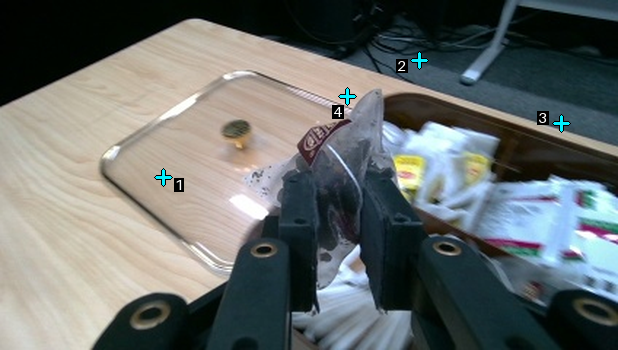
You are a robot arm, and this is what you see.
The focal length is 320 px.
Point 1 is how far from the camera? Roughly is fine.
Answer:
347 mm, roughly.
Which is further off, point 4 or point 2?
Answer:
That's point 2.
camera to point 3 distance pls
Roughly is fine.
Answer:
The camera is 1297 mm from point 3.
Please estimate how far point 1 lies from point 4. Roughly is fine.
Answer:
It's about 251 mm.
